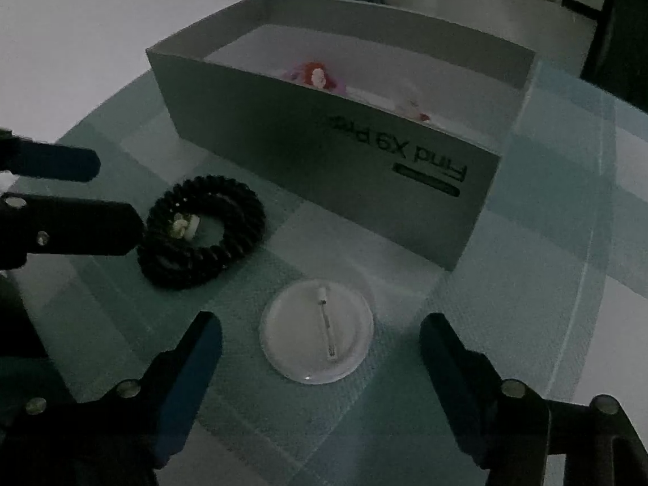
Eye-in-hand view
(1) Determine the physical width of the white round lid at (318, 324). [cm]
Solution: 4cm
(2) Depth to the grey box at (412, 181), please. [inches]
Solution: 4in
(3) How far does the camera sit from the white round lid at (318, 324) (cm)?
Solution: 12cm
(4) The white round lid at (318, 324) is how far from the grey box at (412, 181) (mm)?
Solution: 61mm
